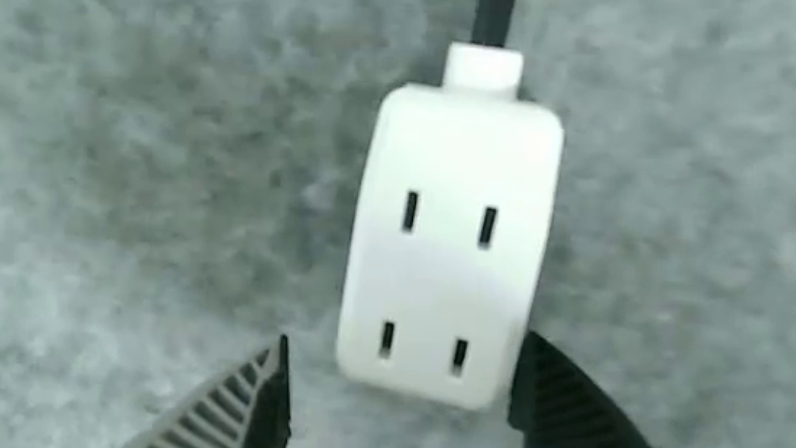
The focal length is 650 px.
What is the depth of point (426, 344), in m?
0.108
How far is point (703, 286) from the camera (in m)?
0.121
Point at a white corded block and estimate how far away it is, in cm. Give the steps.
Position in the image: (455, 200)
Edge pixels: (413, 393), (491, 48)
Apparent size = √((491 − 413)² + (393 − 48)²) = 354 px
True size ≈ 5.7 cm
Distance = focal length × true size / apparent size = 650 × 5.7 / 354 = 10.5 cm
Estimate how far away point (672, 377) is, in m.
0.126
